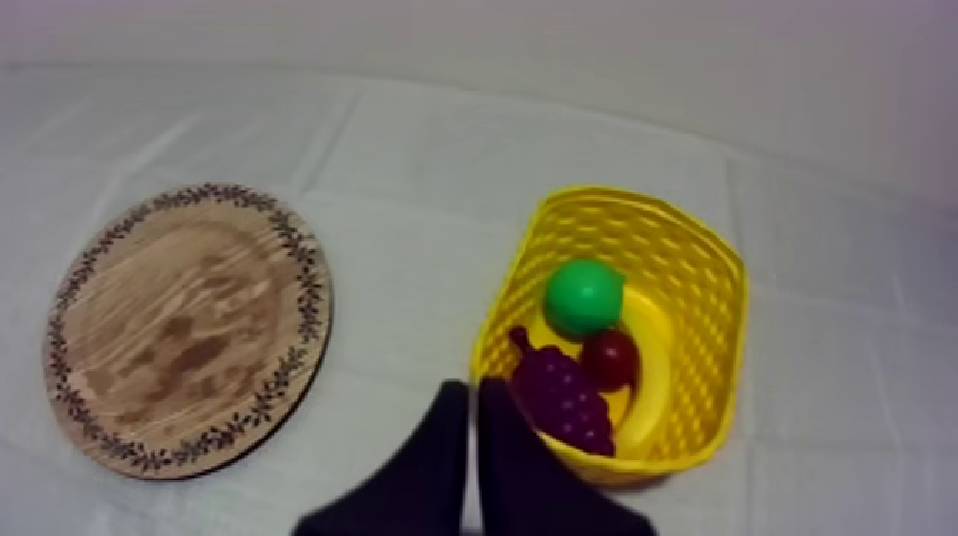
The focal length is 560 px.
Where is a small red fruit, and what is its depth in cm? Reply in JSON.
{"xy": [612, 357], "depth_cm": 41.7}
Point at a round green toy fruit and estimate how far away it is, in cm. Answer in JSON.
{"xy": [583, 297], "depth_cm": 42.5}
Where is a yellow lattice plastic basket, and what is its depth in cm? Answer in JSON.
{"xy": [707, 307], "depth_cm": 43.8}
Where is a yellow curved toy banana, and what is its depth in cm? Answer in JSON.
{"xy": [659, 362], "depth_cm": 45.0}
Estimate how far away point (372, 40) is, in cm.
61.2
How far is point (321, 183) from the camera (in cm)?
53.9
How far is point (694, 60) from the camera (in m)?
0.569
